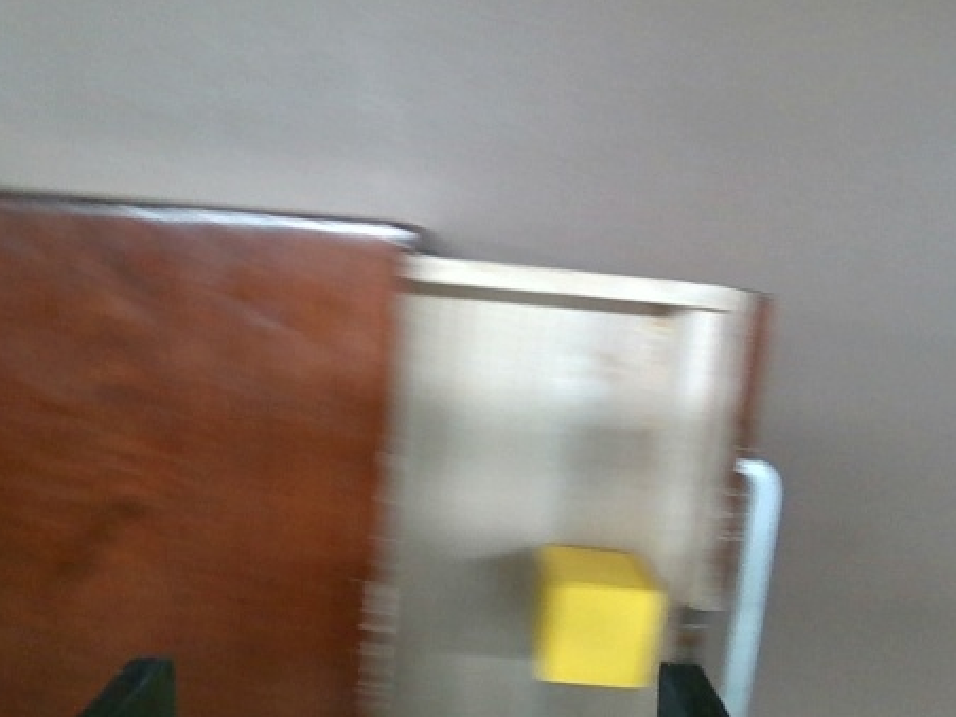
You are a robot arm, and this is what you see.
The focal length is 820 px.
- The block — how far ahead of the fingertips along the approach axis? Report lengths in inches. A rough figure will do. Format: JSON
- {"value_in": 8}
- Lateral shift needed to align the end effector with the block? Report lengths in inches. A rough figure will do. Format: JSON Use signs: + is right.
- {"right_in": 3}
